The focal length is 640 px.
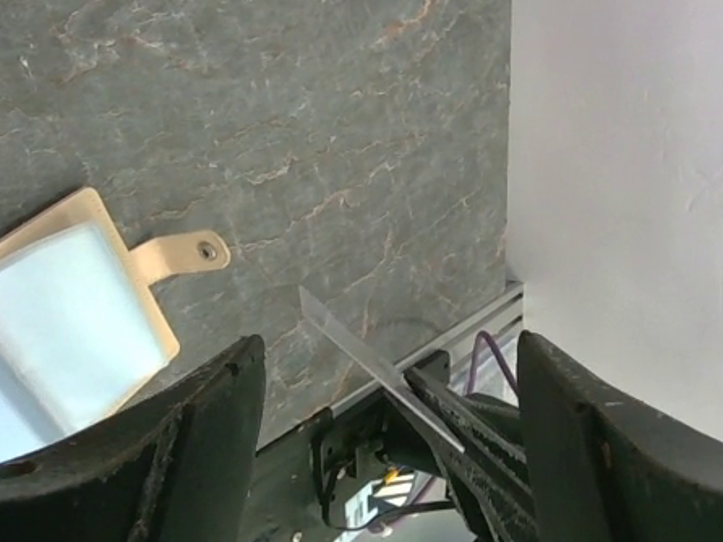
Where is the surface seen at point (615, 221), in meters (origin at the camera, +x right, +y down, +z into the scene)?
(0.281, -0.055, 0.686)

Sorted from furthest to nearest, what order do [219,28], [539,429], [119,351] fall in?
1. [219,28]
2. [119,351]
3. [539,429]

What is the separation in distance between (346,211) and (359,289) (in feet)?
0.212

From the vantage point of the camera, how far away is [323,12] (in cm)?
42.1

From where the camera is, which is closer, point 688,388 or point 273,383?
point 273,383

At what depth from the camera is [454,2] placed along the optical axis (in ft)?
1.835

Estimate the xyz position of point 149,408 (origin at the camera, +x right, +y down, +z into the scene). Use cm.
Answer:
(-3.3, 2.1, 10.1)

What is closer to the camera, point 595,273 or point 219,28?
point 219,28

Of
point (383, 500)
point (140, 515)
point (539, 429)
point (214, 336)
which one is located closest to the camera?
point (140, 515)

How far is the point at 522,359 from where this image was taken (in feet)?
0.491

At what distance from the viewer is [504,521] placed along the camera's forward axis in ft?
0.596

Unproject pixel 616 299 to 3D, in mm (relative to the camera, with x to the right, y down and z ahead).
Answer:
(293, 33, 711)

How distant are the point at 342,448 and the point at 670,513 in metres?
0.441

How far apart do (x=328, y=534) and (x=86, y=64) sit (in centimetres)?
37.4

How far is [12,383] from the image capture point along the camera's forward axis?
0.279 metres

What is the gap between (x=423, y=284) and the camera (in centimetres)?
57.8

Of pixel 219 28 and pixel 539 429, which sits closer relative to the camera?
pixel 539 429

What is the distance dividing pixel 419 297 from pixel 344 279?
11.7cm

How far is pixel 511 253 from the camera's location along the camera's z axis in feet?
2.484

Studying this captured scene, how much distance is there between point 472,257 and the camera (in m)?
0.657

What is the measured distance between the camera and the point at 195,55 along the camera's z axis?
0.342 metres

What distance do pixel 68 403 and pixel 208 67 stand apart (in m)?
0.187

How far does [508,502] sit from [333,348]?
0.995 ft
